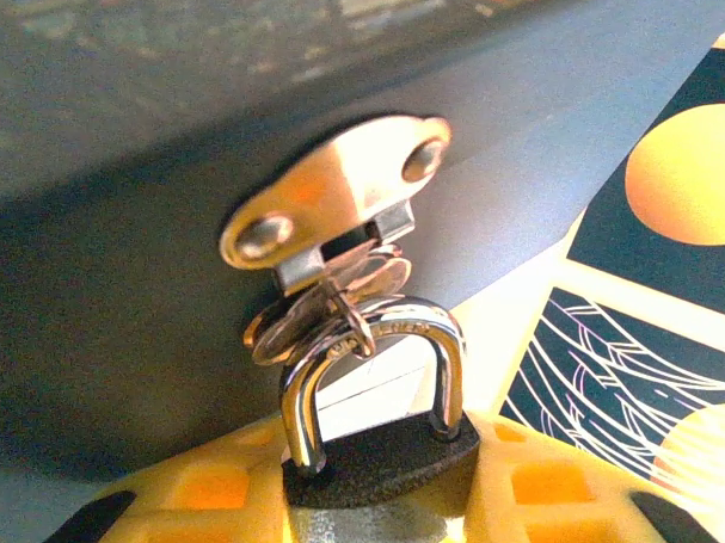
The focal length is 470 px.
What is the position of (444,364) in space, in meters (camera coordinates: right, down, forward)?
(0.012, 0.014, 0.072)

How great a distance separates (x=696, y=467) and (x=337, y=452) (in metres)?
0.694

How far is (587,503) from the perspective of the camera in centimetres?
6.3

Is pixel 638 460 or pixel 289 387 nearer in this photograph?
pixel 289 387

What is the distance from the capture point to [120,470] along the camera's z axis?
0.067 metres

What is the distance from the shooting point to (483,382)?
70.2 cm

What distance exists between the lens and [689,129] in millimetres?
596

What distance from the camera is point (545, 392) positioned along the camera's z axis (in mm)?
664

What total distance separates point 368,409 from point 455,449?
485 mm

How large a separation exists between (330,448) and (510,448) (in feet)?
0.096

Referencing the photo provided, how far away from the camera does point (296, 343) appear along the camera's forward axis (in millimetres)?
62

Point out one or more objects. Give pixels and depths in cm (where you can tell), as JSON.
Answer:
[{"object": "padlock", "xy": [379, 467], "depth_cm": 7.3}, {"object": "metal clasp", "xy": [331, 195]}]

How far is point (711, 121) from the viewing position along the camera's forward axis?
0.586 metres

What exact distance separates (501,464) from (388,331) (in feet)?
0.095

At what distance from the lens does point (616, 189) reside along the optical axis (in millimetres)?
631

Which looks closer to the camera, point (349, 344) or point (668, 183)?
point (349, 344)

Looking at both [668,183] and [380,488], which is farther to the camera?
[668,183]

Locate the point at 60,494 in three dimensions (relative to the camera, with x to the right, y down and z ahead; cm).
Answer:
(-4.0, 2.9, 6.2)
